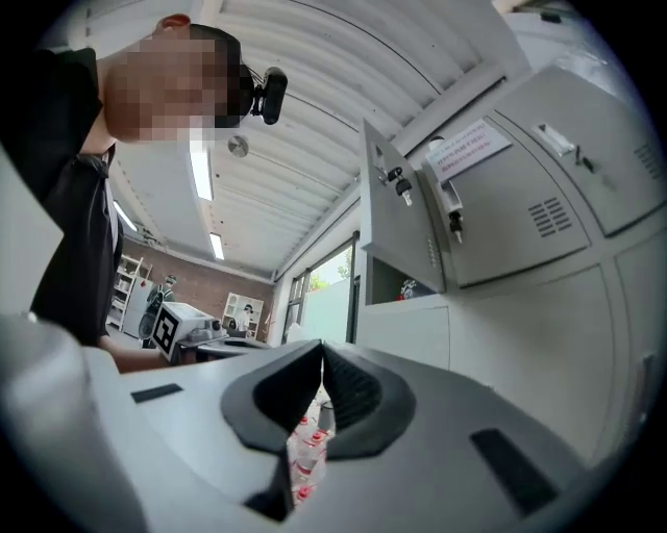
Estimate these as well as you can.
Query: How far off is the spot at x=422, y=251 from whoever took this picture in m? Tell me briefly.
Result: The spot at x=422, y=251 appears at a camera distance of 0.251 meters.
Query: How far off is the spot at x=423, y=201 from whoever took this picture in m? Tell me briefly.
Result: The spot at x=423, y=201 appears at a camera distance of 0.360 meters.
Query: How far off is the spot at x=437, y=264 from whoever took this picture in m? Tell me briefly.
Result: The spot at x=437, y=264 appears at a camera distance of 0.286 meters.
